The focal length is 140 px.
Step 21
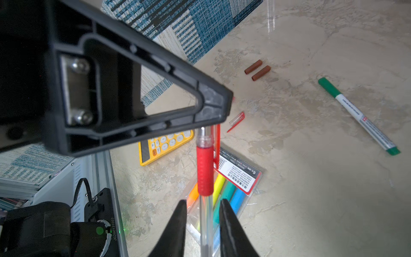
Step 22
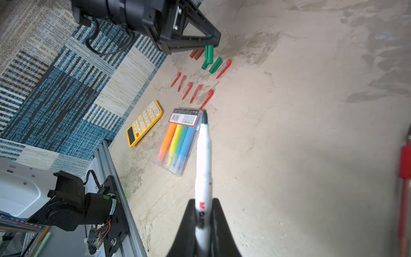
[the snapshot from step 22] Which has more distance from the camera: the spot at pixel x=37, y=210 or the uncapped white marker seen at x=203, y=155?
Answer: I think the spot at pixel x=37, y=210.
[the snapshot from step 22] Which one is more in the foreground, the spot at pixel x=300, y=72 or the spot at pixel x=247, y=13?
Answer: It's the spot at pixel x=300, y=72.
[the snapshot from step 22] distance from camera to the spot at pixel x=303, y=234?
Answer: The spot at pixel x=303, y=234 sits about 0.161 m away.
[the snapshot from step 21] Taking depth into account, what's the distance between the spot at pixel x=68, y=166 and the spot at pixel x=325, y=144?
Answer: It comes to 0.676 m.
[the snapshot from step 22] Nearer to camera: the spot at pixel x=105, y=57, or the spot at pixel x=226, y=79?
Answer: The spot at pixel x=226, y=79 is nearer the lens.
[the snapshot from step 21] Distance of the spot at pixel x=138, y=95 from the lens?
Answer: It's roughly 0.095 m from the lens.
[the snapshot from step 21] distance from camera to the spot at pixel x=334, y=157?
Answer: Depth: 0.210 m.
